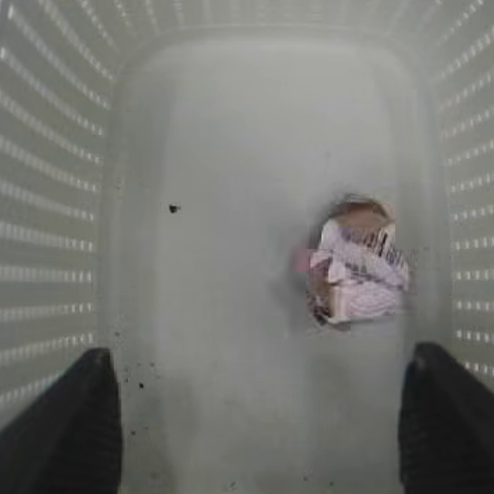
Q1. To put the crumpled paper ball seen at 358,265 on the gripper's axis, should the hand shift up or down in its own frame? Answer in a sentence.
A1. The gripper should go down.

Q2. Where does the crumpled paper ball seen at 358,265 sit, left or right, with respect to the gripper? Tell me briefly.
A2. right

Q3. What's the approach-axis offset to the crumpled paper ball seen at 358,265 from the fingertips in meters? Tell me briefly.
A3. 0.109 m from the fingertips.

